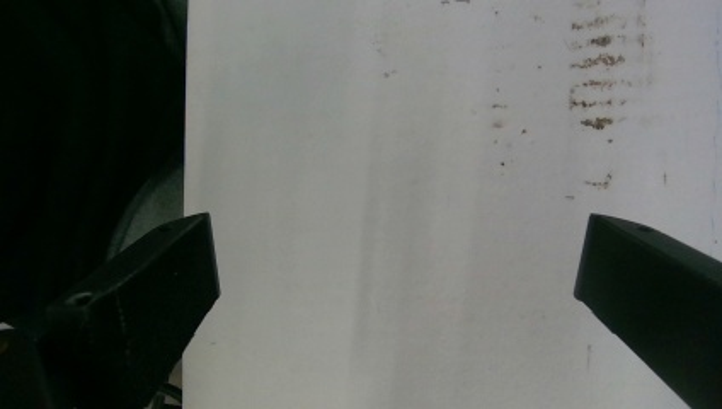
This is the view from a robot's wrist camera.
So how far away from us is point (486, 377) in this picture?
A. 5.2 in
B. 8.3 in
B
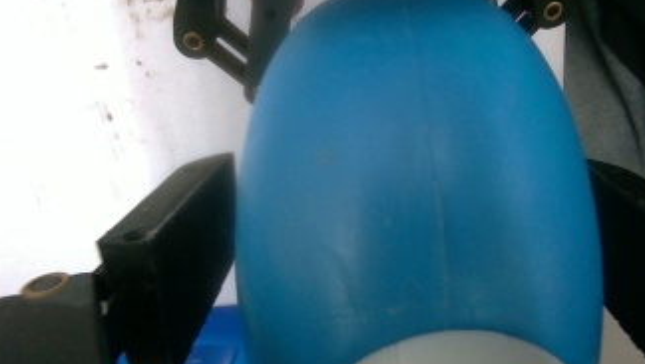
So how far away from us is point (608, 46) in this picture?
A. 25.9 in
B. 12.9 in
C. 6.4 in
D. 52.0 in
B
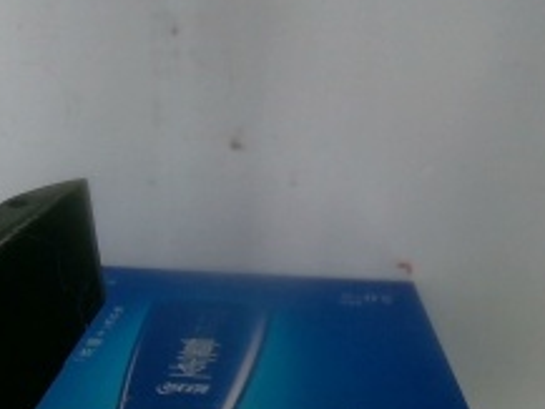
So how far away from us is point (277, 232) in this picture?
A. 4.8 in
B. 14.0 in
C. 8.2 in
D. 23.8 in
B
